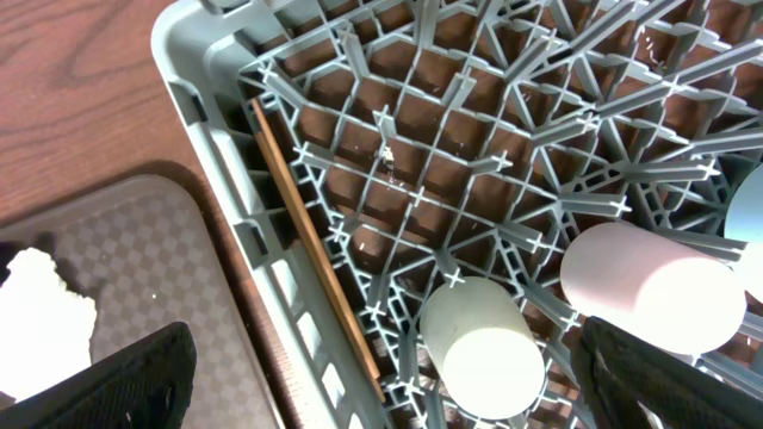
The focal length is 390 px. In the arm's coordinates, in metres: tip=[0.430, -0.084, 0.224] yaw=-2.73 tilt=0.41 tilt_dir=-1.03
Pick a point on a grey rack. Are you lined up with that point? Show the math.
Grey rack: pixel (656, 174)
Where the gripper would land: (394, 250)
Offset right in the image ≈ 0.185 m
Offset up in the image ≈ 0.060 m
Image right, in the arm's axes = (cos(yaw), sin(yaw)) = (cos(-2.73), sin(-2.73)) = (-0.916, -0.400)
Image up, in the arm's axes = (-sin(yaw), cos(yaw)) = (0.400, -0.916)
Move = offset right × image right + offset up × image up = 0.185 × (-0.916, -0.400) + 0.060 × (0.400, -0.916) = (-0.145, -0.129) m
Target = tip + move = (0.430, -0.084) + (-0.145, -0.129) = (0.285, -0.213) m
Length of the move = √((-0.145)² + (-0.129)²) = 0.194 m
Lined up (within 0.02 m)? 0.194 ≥ 0.02, so no
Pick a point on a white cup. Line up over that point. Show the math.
White cup: pixel (475, 331)
Where the gripper would land: (394, 250)
Offset right in the image ≈ 0.049 m
Offset up in the image ≈ -0.036 m
Image right, in the arm's axes = (cos(yaw), sin(yaw)) = (cos(-2.73), sin(-2.73)) = (-0.916, -0.400)
Image up, in the arm's axes = (-sin(yaw), cos(yaw)) = (0.400, -0.916)
Move = offset right × image right + offset up × image up = 0.049 × (-0.916, -0.400) + (-0.036) × (0.400, -0.916) = (-0.059, 0.013) m
Target = tip + move = (0.430, -0.084) + (-0.059, 0.013) = (0.371, -0.071) m
Length of the move = √((-0.059)² + 0.013²) = 0.060 m
Lined up before moving (within 0.02 m)? 0.060 ≥ 0.02, so no
